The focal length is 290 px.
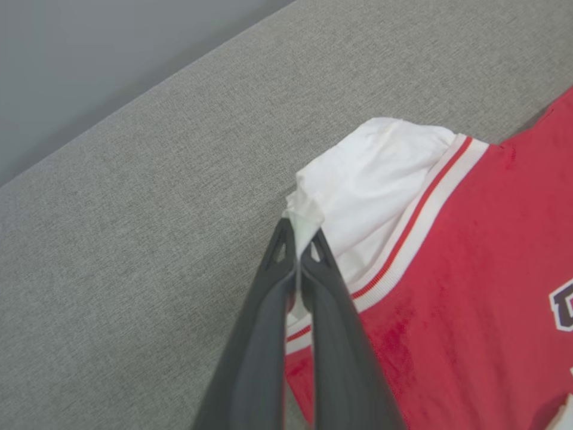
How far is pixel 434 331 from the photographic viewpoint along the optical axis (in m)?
0.158

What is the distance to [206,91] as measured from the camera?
8.20 inches

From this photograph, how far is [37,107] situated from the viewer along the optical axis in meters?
0.385

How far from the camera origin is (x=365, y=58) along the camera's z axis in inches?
8.06

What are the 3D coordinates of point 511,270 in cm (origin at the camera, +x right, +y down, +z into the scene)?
(13.0, 3.2, 16.6)

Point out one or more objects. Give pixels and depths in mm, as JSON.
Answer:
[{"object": "sleeve cloth", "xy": [364, 185], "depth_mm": 161}, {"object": "pale wall", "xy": [25, 71], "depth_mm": 335}]

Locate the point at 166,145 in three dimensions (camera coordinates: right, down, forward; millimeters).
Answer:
(-82, -48, 198)

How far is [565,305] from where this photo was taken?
0.525 ft

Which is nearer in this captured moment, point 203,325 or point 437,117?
point 203,325

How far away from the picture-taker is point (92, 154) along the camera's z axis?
20.3 centimetres

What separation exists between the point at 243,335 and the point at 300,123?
0.513 feet

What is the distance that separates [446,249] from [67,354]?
0.749 ft

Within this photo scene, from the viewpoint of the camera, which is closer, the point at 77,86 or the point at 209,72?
the point at 209,72

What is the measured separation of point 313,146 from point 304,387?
139 millimetres

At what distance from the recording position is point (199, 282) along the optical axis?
172 millimetres

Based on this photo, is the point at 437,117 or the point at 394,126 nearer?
the point at 394,126

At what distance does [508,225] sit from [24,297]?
0.983 feet

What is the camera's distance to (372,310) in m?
0.161
